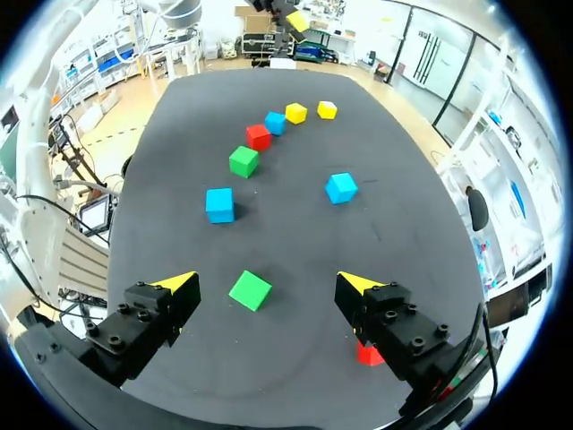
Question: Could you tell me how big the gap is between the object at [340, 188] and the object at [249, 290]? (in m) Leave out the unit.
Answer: 0.142

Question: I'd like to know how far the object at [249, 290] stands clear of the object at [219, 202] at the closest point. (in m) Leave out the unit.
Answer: 0.068

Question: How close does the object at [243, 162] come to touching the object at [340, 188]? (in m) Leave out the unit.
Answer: 0.102

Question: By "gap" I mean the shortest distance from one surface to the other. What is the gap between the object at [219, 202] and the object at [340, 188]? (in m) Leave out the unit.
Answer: 0.127

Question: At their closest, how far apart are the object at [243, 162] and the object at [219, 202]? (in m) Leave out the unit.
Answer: 0.045

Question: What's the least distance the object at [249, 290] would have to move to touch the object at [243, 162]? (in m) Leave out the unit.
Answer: 0.136

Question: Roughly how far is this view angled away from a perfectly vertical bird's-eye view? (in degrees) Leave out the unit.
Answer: 30

